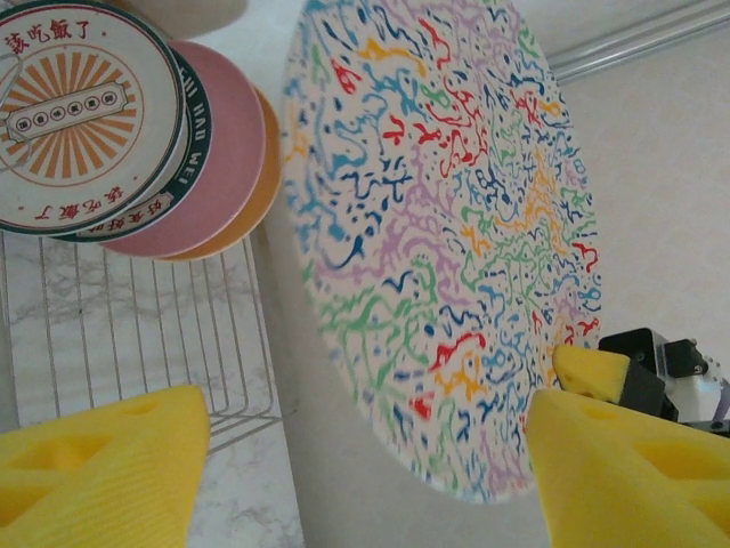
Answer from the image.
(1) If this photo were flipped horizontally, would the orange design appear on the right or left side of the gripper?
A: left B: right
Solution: B: right
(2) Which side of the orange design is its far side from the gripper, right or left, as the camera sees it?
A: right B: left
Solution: B: left
